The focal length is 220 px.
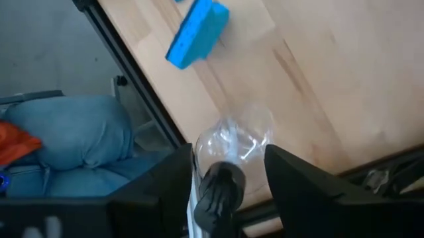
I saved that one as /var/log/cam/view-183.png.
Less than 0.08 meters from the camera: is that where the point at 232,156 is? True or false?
false
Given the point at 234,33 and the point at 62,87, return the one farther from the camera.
The point at 62,87 is the more distant one.
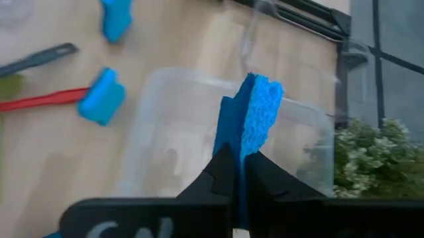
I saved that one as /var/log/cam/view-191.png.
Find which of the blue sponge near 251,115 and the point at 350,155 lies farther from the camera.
the point at 350,155
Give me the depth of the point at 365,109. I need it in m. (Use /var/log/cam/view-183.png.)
Maybe 0.255 meters.
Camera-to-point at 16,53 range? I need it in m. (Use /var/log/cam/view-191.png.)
The point at 16,53 sits about 0.340 meters away.
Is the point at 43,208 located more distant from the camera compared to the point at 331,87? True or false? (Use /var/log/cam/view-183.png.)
false
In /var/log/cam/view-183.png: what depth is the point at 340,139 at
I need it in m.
The depth is 0.270 meters.
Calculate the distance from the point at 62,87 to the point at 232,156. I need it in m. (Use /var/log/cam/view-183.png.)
Around 1.500 meters.
